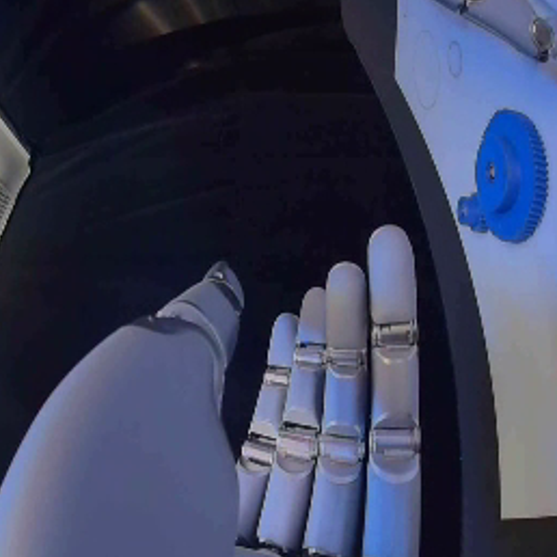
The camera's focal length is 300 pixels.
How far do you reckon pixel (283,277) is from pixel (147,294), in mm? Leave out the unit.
348
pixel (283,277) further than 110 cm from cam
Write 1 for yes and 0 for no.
0
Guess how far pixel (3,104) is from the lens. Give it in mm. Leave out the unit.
988
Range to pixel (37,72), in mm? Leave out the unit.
959
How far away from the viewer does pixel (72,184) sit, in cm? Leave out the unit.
98.7
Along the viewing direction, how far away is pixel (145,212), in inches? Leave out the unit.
33.2
